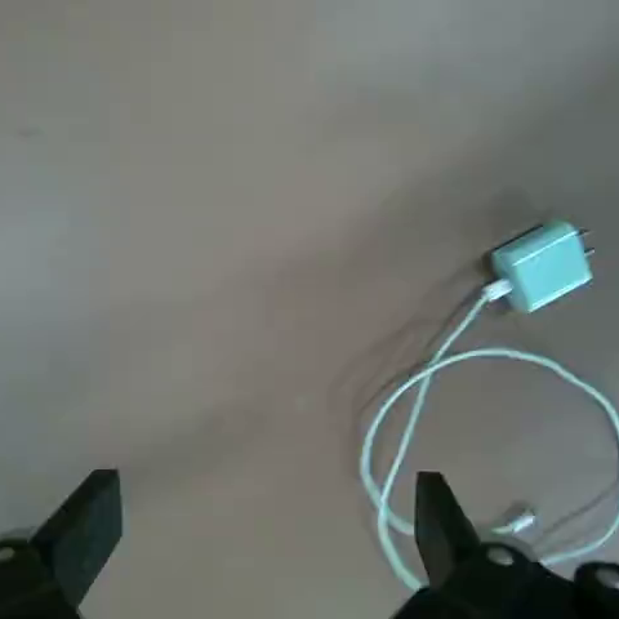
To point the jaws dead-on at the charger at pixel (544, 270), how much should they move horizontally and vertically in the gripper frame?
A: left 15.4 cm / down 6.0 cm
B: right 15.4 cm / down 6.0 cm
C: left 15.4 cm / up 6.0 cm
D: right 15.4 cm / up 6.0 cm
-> D: right 15.4 cm / up 6.0 cm
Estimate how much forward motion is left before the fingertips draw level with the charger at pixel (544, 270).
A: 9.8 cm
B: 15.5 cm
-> B: 15.5 cm
